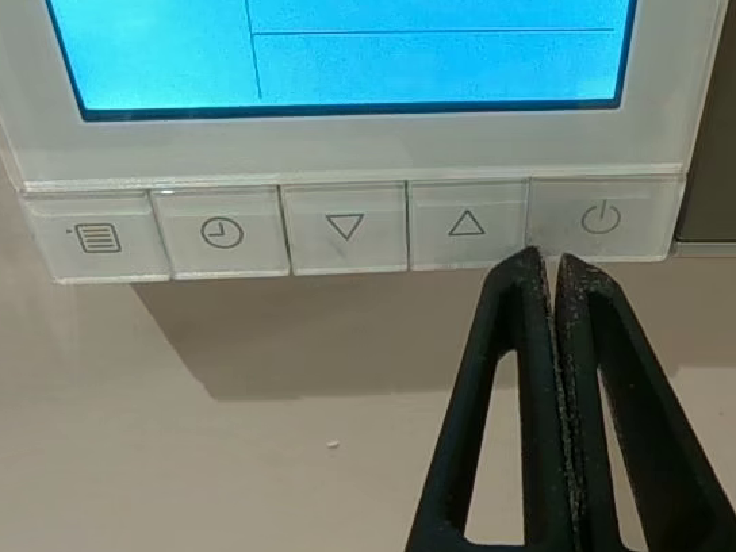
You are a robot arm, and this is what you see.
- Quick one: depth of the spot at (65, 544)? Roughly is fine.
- ~20 centimeters
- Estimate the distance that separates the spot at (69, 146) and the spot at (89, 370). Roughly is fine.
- ~6 centimeters
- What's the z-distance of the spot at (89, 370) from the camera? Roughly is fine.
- ~16 centimeters
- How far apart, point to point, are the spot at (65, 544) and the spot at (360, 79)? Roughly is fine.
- ~14 centimeters
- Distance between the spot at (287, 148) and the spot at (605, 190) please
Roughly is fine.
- ~4 centimeters
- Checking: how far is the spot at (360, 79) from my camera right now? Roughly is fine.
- ~11 centimeters
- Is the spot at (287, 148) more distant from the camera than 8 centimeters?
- yes
